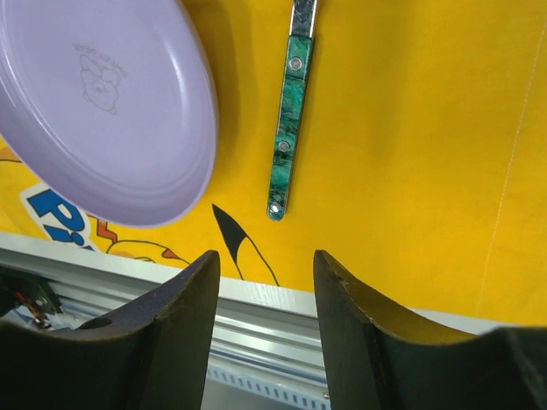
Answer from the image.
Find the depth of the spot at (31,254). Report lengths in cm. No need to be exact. 43 cm
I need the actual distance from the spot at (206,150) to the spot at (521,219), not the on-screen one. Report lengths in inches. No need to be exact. 7 in
